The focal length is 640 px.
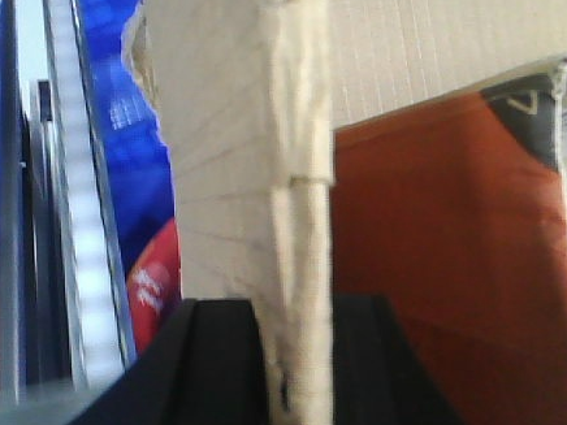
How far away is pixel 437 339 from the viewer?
0.199 metres

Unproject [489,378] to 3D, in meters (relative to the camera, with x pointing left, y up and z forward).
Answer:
(-0.054, -0.044, 0.177)

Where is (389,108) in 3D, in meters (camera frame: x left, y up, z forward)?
(-0.049, 0.048, 0.293)

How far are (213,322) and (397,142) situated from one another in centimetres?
10.7

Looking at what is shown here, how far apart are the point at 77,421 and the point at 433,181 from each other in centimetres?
12.1

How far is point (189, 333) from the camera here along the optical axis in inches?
3.83

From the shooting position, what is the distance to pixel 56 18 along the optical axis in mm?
692

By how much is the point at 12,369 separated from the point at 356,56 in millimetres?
293

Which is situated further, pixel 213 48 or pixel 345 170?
pixel 345 170

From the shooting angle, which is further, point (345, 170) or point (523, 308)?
point (345, 170)

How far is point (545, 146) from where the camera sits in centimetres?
14.5

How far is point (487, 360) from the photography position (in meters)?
0.176

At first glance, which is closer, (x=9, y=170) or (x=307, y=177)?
(x=307, y=177)

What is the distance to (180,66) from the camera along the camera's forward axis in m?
0.155

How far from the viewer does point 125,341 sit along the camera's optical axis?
44.1 centimetres

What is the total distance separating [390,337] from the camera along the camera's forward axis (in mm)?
92

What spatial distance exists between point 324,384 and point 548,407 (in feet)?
0.333

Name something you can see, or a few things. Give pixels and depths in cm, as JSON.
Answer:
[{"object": "red-brown pack", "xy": [444, 302], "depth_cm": 18.9}, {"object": "box", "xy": [224, 66], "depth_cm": 11.3}]
